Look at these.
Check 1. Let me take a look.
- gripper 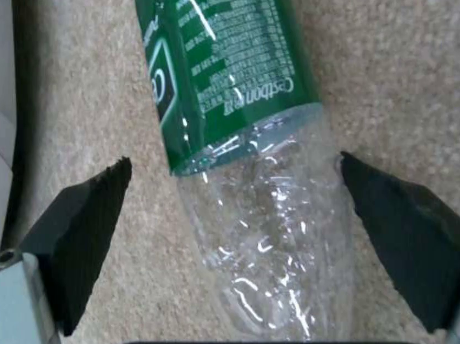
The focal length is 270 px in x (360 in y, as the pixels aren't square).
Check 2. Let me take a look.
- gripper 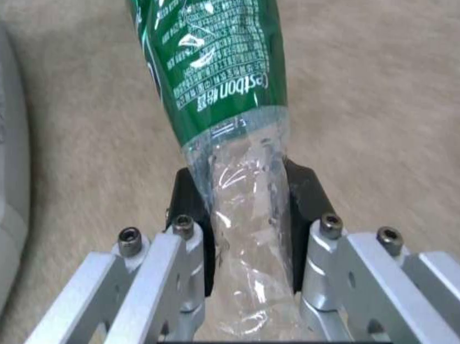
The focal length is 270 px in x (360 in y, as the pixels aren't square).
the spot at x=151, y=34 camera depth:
10.5 cm
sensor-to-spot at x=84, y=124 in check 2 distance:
41.1 cm
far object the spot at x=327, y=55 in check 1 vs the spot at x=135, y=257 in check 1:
the spot at x=135, y=257 in check 1
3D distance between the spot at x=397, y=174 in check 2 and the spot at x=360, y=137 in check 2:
6.2 cm
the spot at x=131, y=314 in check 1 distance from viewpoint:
21.5 cm
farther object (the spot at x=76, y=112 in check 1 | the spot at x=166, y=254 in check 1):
the spot at x=76, y=112 in check 1
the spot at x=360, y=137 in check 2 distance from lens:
39.7 cm
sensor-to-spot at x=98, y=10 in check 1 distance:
21.4 cm
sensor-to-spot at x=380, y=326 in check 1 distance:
13.1 cm
